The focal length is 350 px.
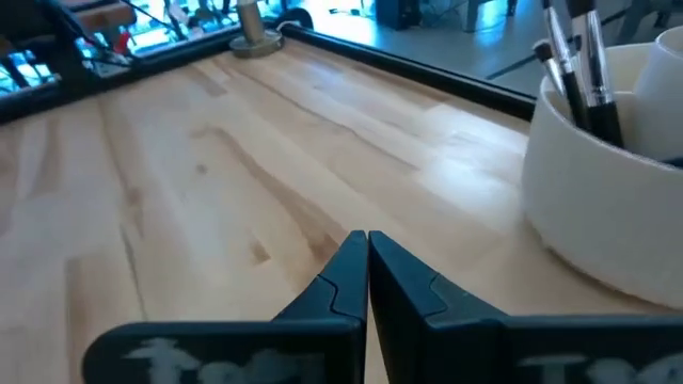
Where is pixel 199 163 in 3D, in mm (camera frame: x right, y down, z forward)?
(-146, -26, 359)

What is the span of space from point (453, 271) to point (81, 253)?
28.4 centimetres

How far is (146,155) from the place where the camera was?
388 mm

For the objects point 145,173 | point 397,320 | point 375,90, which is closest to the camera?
point 397,320

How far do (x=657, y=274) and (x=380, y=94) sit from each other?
1.066 feet

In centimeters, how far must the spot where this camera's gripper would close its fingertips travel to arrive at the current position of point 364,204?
16.8

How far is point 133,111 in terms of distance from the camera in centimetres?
49.2

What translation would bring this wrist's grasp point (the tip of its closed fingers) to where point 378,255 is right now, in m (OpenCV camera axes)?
(-0.001, -0.002, -0.023)

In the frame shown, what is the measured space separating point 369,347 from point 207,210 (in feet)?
0.599

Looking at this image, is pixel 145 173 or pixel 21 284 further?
pixel 145 173

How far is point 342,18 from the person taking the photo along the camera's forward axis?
13.121 feet

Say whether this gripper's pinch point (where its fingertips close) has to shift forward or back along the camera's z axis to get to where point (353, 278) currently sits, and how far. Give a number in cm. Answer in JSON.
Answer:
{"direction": "back", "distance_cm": 3.7}

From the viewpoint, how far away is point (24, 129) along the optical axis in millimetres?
500

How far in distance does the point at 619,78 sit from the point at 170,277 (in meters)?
0.327

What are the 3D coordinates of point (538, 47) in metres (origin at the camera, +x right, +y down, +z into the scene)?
(0.106, -0.076, 0.184)

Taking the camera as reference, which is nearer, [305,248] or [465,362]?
[465,362]

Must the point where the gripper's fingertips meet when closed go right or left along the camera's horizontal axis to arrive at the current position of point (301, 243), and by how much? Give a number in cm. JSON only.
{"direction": "left", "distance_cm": 3.8}

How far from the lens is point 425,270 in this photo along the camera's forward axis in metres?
0.077

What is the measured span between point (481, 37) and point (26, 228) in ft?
10.698

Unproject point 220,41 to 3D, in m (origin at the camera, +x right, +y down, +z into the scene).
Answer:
(-0.229, -0.283, 0.663)

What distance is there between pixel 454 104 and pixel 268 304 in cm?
28.9

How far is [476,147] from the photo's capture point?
0.314 meters

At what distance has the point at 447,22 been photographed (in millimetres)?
3324

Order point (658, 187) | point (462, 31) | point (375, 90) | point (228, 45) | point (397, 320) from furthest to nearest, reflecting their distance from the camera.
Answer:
point (462, 31)
point (228, 45)
point (375, 90)
point (658, 187)
point (397, 320)

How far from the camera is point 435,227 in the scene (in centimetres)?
24.8

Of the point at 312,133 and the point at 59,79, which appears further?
the point at 59,79

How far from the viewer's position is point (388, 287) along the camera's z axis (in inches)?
3.09
